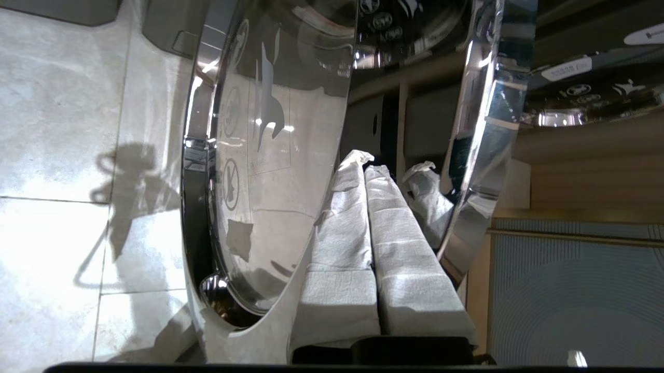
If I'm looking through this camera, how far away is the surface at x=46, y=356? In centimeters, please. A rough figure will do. ~69 cm
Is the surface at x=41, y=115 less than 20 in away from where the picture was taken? no
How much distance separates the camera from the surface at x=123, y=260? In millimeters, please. ~778 mm
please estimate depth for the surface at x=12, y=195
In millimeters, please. ~674 mm
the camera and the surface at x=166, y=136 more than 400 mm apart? yes
